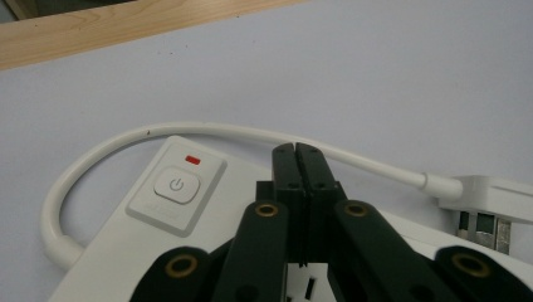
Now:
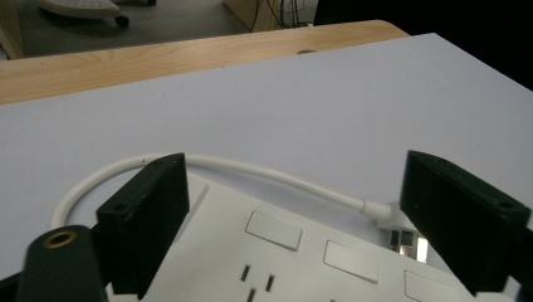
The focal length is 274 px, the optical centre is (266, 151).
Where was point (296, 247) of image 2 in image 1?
hidden
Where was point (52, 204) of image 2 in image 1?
[47, 187]
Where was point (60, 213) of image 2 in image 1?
[55, 197]
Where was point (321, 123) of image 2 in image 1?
[360, 79]
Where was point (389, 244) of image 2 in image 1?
[455, 228]
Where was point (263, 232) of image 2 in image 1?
hidden
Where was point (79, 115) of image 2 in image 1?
[75, 81]
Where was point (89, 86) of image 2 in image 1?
[89, 48]
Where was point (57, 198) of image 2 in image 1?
[52, 180]
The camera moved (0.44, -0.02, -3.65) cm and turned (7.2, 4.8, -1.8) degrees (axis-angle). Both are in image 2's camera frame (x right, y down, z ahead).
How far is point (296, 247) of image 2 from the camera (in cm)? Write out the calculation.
Match in image 1: hidden, so can't triangulate
Depth by eye ≈ 14.3 cm
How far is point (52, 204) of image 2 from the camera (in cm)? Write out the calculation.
Match in image 1: (47, 187)
Lens distortion: small
With the camera's turn undone = (47, 187) rotated by (-7.2, -4.8, 1.8) degrees = (-1, 219)
Disparity in x = -1 - 52 = -53 px
Pixels from centre = -1 - 266 = -267 px
Depth = (focal length · move right - pixels from centre · move ahead) / disparity = (274 · 0.44 - (-267) · (-3.65)) / (-53) = (120.56 - 974.55) / (-53) = -853.99 / (-53) = 16.1 cm
